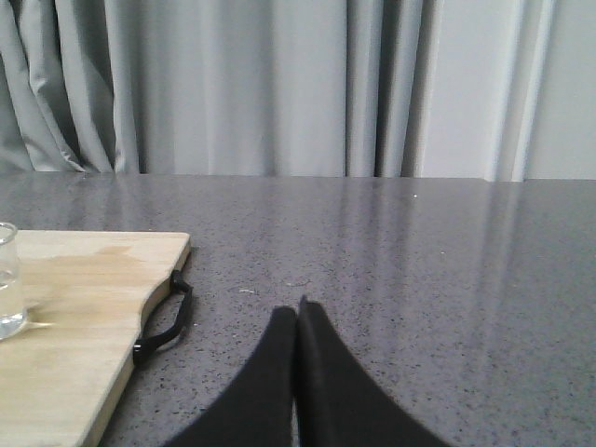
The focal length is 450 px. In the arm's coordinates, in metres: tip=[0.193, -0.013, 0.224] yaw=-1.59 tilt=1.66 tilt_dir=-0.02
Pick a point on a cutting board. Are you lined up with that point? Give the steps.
Cutting board: at (94, 284)
Where the gripper would land if lowered straight down: below the picture
Gap right in the picture ≈ -0.152 m
Gap up in the picture ≈ 0.212 m
Picture right, in the arm's axes = (cos(yaw), sin(yaw)) = (cos(-1.59), sin(-1.59)) = (-0.019, -1.000)
Picture up, in the arm's axes = (-sin(yaw), cos(yaw)) = (1.000, -0.019)
Move = gap right * picture right + gap up * picture up = -0.152 * (-0.019, -1.000) + 0.212 * (1.000, -0.019) = (0.215, 0.148) m
New position = tip + move = (0.193, -0.013) + (0.215, 0.148) = (0.408, 0.135) m
Distance to move = sqrt(0.215^2 + 0.148^2) = 0.261 m
Lined up (within 0.02 m)? 0.261 >= 0.02, so no
